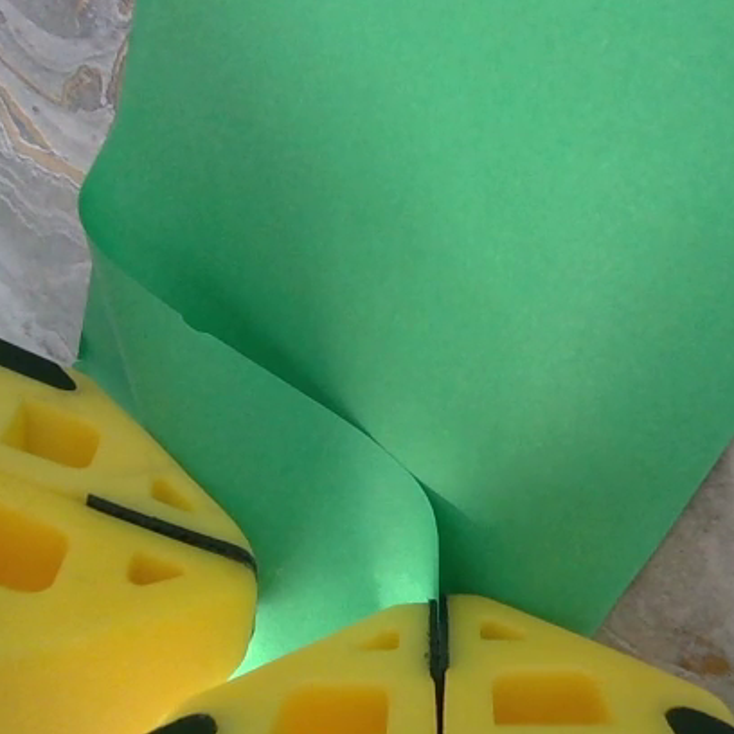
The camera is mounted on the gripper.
Q1. Is my end effector aligned on the green sheet @ (526, 196) inside 2.8 cm? Answer yes or no.
A1. No

Q2. How far ahead, along the approach direction, is the green sheet @ (526, 196) from the gripper fingers? Give it in centimeters.
A2. Roughly 0.8 cm

